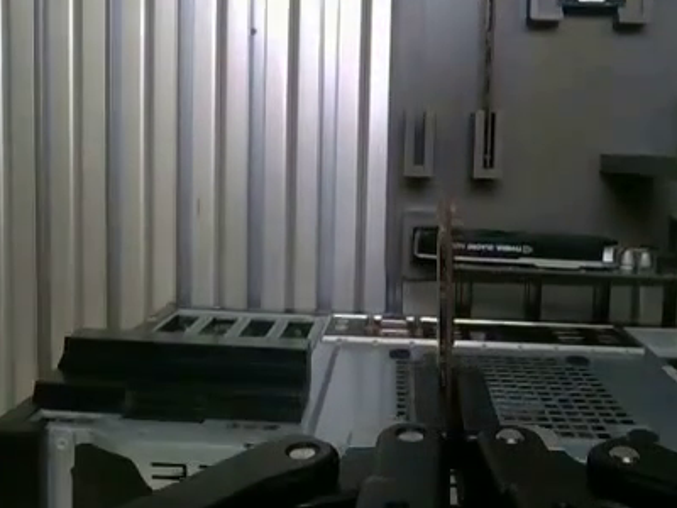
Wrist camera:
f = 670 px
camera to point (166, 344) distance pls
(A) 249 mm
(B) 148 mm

(A) 249 mm

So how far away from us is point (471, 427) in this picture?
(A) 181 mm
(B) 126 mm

(B) 126 mm

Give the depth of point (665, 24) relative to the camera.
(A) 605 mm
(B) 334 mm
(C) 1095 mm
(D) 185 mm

(B) 334 mm

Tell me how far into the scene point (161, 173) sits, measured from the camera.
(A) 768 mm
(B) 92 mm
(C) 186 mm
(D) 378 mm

(D) 378 mm

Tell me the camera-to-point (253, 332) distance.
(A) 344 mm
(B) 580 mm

(A) 344 mm

